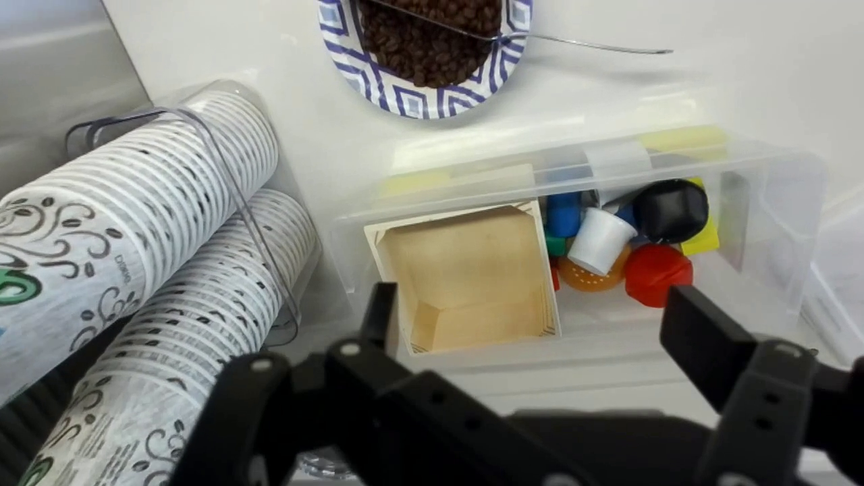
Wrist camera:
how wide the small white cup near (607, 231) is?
3.8 centimeters
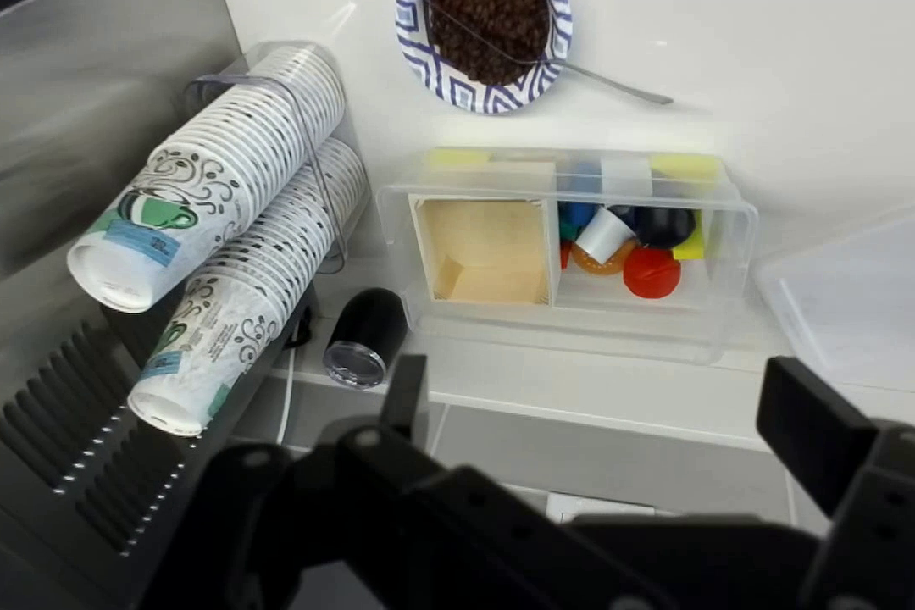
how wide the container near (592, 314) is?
34.5 centimeters
